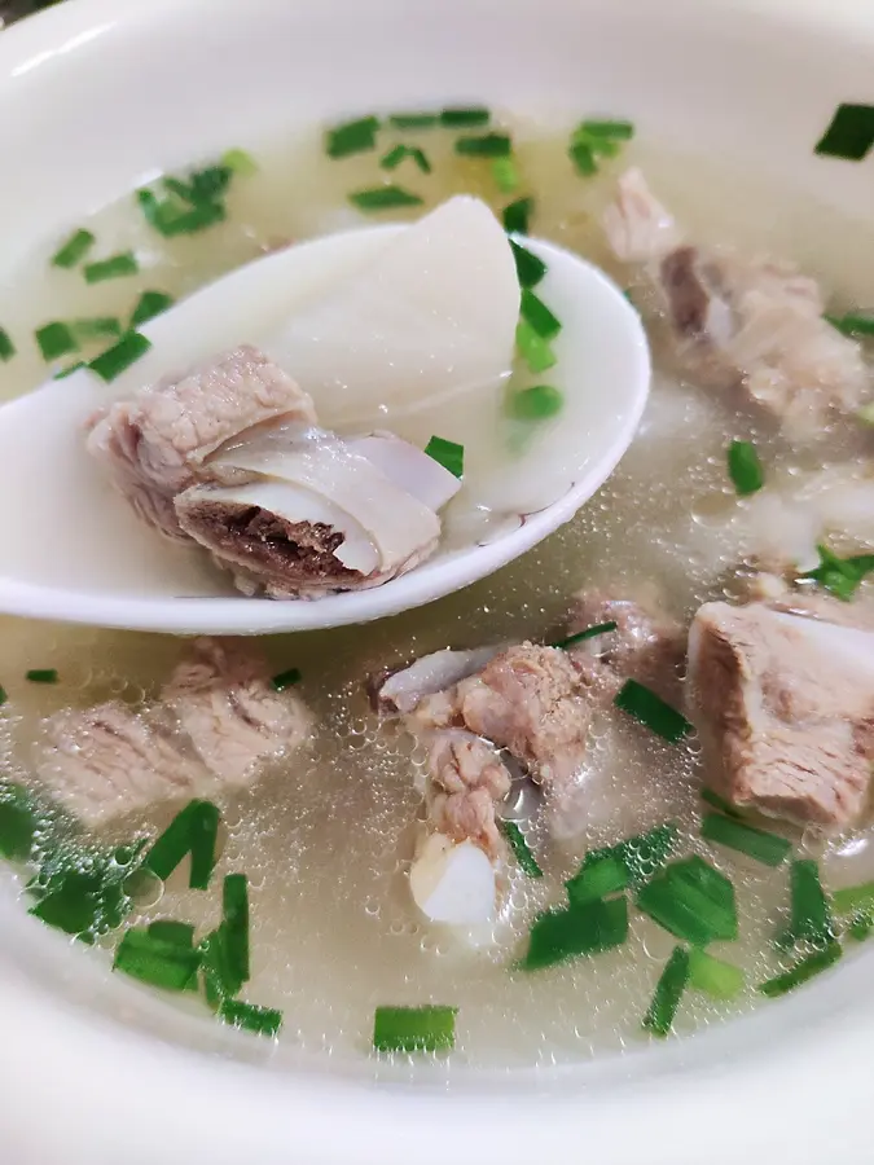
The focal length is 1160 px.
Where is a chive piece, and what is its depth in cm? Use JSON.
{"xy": [576, 932], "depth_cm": 11.8}
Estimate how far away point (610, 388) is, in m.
0.14
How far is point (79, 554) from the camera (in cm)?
12.5
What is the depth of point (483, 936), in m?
0.12
